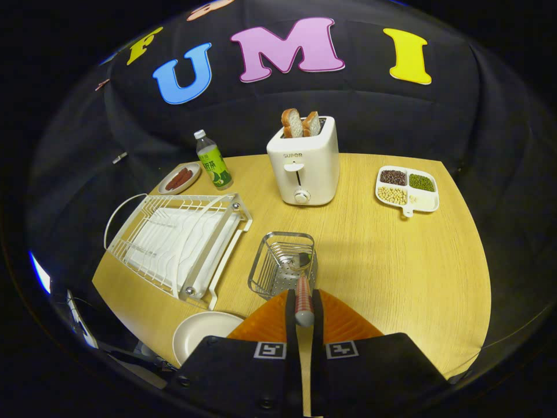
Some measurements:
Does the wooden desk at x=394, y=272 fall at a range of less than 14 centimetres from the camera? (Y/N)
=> N
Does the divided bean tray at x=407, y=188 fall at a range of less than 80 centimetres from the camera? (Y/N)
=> Y
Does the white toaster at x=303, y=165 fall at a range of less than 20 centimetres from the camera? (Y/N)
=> N
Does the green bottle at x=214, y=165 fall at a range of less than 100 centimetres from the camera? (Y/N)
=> Y
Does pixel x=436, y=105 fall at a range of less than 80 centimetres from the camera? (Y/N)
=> Y
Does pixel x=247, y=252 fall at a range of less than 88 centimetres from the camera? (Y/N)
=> Y
